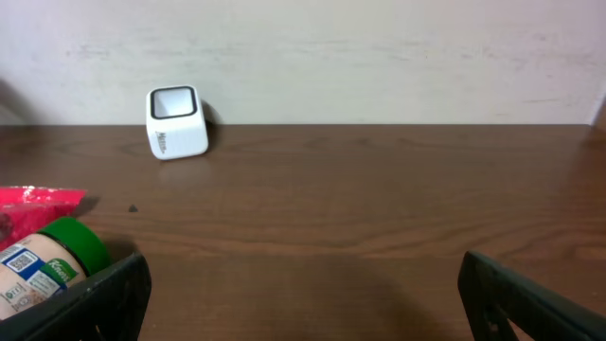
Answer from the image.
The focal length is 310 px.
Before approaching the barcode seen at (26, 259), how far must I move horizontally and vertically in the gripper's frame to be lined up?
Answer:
left by 20.5 cm, down by 8.4 cm
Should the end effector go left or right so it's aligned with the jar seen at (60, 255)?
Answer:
left
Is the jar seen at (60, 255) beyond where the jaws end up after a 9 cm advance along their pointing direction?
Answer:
yes
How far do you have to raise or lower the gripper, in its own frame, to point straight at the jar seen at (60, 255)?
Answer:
down by 9.2 cm
